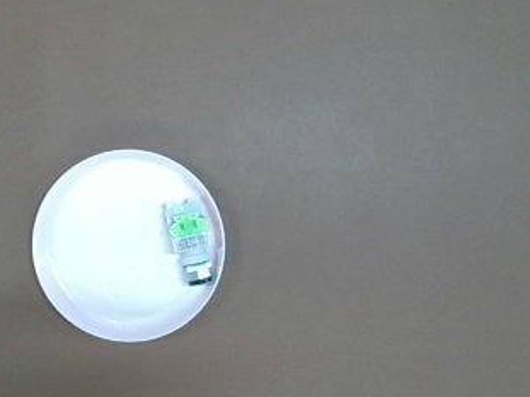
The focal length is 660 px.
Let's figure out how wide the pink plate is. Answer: 185 millimeters.
